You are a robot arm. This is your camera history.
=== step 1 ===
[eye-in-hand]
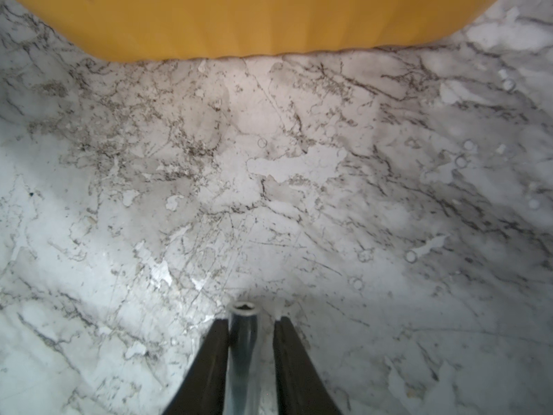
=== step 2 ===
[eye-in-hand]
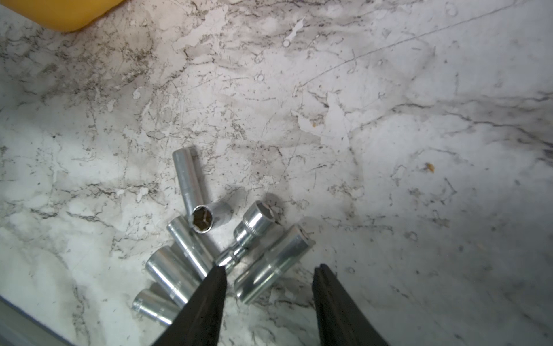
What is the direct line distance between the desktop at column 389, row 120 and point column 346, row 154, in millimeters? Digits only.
30
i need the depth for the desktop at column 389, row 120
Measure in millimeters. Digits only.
112
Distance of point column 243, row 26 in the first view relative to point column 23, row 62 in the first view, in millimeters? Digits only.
147
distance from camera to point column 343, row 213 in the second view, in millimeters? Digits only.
112
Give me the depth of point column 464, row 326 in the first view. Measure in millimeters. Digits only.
110
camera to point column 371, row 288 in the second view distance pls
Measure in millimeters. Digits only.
105
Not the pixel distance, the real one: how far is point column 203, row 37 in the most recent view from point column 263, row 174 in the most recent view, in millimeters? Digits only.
106
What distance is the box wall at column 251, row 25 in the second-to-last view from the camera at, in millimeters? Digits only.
94
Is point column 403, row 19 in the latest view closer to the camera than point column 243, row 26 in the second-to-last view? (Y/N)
N
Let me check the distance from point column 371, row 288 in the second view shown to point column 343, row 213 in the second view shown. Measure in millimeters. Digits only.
40
